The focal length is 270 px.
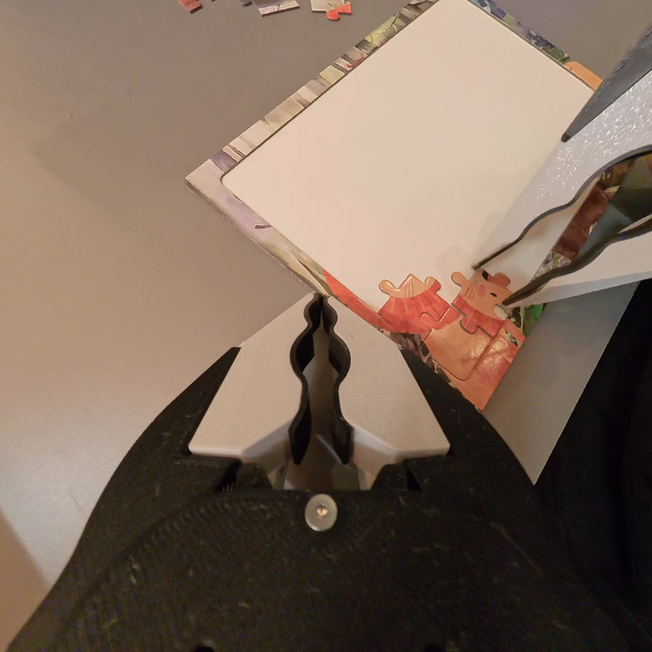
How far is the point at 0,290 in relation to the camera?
0.454 ft

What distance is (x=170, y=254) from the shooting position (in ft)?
0.504

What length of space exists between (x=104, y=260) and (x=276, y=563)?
0.170 m

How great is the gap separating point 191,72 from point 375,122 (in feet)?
0.420

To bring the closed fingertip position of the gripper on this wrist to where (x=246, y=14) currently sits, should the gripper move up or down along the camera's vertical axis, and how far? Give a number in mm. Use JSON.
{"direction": "up", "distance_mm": 214}

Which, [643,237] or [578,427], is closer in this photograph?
[643,237]

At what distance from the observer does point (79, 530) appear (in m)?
0.120

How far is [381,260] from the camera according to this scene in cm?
16.8

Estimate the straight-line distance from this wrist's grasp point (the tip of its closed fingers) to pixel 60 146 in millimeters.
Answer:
180

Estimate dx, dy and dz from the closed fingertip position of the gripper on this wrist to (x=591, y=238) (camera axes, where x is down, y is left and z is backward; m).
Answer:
(-0.046, -0.184, -0.037)

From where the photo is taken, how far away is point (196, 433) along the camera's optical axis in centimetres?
6.8

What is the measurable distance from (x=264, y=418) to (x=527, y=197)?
15.5cm

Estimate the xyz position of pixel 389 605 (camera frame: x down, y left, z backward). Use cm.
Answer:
(4.1, -0.9, -4.0)

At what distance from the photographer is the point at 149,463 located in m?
0.062

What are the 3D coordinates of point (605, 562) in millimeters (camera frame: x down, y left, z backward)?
(117, -138, -135)

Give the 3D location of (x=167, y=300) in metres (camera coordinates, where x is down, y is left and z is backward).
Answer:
(-0.014, 0.086, -0.147)

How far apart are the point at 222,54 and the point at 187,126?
0.066m

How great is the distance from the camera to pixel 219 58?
7.43 inches

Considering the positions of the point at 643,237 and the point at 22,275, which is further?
the point at 22,275

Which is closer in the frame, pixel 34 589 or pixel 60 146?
pixel 34 589

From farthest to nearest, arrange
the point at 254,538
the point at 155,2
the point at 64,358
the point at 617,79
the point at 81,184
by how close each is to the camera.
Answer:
the point at 155,2, the point at 81,184, the point at 64,358, the point at 617,79, the point at 254,538

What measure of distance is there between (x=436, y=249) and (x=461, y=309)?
4.1 centimetres

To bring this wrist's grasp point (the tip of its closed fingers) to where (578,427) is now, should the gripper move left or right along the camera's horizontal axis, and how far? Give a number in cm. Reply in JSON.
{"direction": "right", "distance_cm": 14.7}

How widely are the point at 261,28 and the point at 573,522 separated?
37.0 centimetres

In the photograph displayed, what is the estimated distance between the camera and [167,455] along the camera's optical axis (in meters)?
0.063

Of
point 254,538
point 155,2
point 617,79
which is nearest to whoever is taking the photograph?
point 254,538

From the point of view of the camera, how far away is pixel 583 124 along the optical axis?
4.50 inches
